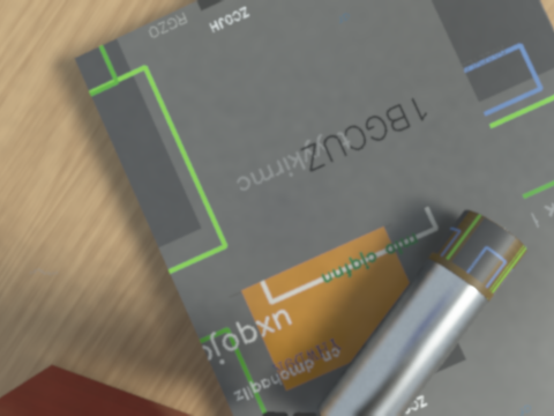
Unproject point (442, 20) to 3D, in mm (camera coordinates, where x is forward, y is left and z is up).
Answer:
(167, -46, 52)

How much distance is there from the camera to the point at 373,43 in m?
0.167

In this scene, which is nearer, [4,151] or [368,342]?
[368,342]

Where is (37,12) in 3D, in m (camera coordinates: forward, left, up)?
(0.179, 0.073, 0.059)

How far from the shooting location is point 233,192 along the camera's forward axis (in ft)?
0.546

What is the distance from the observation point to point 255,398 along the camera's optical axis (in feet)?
0.543

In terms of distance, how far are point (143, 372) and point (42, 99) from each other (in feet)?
0.287

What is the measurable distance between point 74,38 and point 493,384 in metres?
0.156

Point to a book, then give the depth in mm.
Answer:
(359, 185), 166 mm

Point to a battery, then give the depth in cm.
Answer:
(426, 320), 14.8 cm

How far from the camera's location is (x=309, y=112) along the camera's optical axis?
167 millimetres

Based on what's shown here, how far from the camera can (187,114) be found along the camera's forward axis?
0.167 m

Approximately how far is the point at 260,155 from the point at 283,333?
5.0 centimetres

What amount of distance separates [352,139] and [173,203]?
53 millimetres

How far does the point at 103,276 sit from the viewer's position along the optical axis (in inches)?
7.00

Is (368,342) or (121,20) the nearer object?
(368,342)

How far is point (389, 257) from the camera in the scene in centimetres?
16.6

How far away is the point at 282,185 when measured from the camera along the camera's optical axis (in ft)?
0.546
